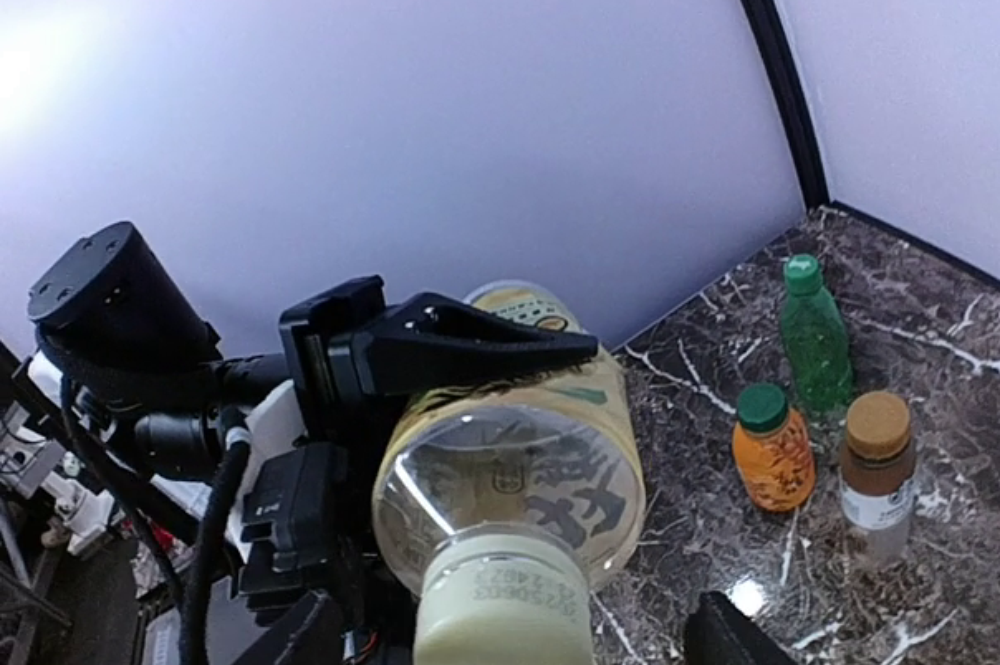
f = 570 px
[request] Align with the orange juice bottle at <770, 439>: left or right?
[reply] right
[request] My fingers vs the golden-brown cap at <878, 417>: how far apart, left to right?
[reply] 20.5 centimetres right
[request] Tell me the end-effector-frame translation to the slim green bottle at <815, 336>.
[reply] 24.7 centimetres right, 9.6 centimetres down, 32.3 centimetres forward
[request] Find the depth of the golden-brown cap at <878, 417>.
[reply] 27.5 centimetres
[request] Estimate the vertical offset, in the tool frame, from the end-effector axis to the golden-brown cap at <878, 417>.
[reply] 7.2 centimetres down
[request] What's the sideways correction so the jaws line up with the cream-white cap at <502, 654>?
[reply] 0.2 centimetres left
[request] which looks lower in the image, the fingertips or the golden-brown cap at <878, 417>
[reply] the fingertips
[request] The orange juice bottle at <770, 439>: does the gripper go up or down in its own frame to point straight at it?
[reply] down
